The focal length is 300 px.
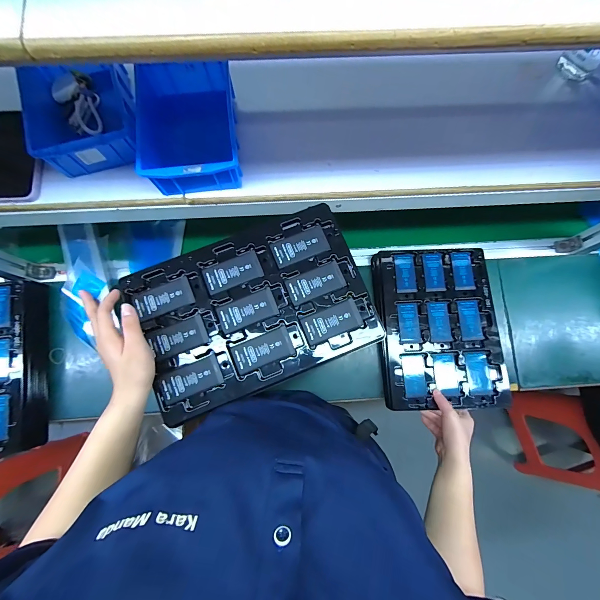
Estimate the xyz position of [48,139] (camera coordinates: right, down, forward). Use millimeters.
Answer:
(-367, -234, 469)

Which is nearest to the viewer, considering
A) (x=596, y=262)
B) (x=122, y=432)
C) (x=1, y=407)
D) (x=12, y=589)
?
(x=12, y=589)

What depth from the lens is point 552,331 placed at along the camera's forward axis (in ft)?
2.094

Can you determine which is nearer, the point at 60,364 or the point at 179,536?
the point at 179,536

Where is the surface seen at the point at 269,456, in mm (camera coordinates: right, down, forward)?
(-26, 138, 259)

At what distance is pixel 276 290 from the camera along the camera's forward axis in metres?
0.453

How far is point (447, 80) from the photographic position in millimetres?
532

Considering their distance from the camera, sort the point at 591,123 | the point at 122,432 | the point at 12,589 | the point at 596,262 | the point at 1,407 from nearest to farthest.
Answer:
the point at 12,589, the point at 122,432, the point at 591,123, the point at 1,407, the point at 596,262

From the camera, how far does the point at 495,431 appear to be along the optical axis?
1.307m

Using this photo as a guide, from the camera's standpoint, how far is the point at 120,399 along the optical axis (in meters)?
0.378

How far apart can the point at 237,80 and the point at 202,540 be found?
0.578 metres

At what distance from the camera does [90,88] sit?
1.645 feet

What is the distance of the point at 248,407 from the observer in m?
0.388

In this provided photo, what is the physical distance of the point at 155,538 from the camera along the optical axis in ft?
0.632

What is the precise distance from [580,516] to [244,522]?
182.5cm

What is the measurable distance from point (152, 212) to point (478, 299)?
2.180ft

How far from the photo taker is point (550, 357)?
62.3 centimetres

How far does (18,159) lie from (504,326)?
958 millimetres

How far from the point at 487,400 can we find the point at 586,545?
1.393 metres

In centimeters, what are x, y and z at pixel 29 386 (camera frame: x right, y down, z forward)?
(-53.3, 17.5, 61.1)

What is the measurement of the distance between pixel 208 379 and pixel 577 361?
2.509ft

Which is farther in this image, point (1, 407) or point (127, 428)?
point (1, 407)

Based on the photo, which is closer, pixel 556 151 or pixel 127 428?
pixel 127 428
